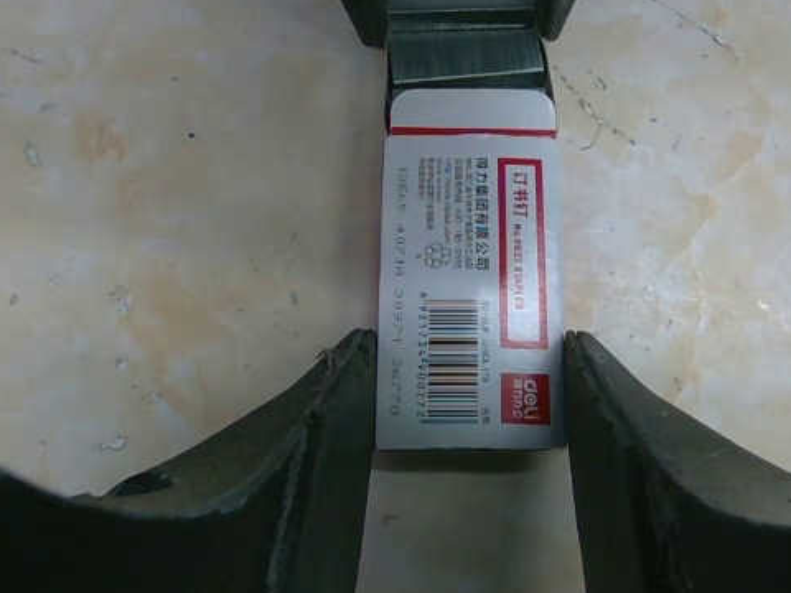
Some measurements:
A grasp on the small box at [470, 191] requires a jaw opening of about 1.5 inches.
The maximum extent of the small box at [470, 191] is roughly 3.1 inches.
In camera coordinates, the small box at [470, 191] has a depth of 6.0 inches.
